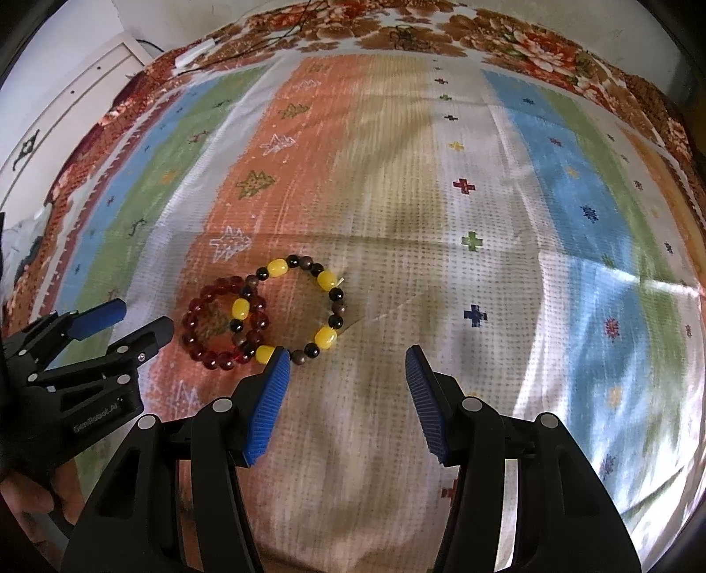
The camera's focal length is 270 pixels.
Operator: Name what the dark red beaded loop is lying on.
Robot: a striped cloth
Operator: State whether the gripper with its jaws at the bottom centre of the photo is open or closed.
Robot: The gripper is open.
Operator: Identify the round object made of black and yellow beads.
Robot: a beaded bracelet
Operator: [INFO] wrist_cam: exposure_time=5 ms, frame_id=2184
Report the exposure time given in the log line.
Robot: 5 ms
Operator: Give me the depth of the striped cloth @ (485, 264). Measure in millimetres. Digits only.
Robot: 176
